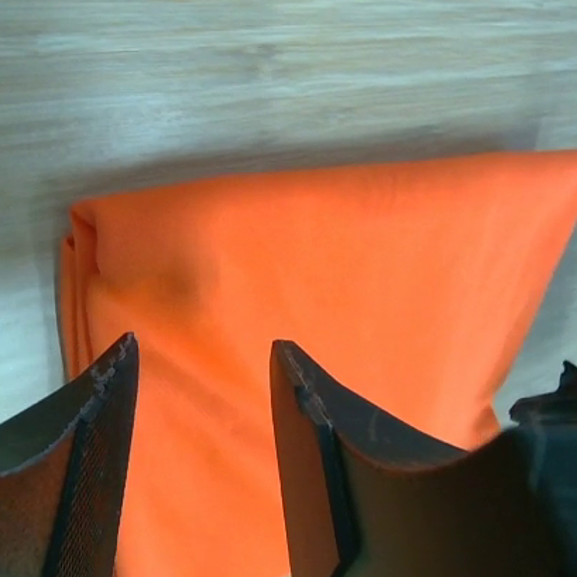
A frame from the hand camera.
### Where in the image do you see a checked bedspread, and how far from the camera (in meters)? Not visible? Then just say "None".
None

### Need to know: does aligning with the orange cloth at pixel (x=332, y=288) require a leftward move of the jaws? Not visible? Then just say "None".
No

